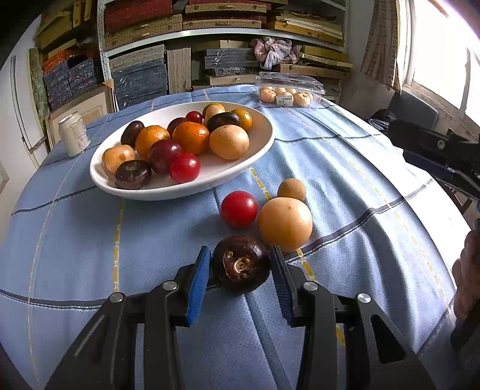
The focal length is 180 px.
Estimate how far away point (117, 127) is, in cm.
34.4
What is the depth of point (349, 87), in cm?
120.1
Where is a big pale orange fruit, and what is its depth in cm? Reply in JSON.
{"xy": [285, 225], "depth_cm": 13.3}
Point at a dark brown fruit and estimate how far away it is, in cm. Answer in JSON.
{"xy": [241, 266], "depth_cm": 11.2}
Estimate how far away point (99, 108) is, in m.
0.82
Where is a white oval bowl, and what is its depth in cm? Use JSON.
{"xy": [257, 140], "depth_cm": 22.7}
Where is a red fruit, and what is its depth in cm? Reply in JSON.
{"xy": [239, 209], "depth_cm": 14.5}
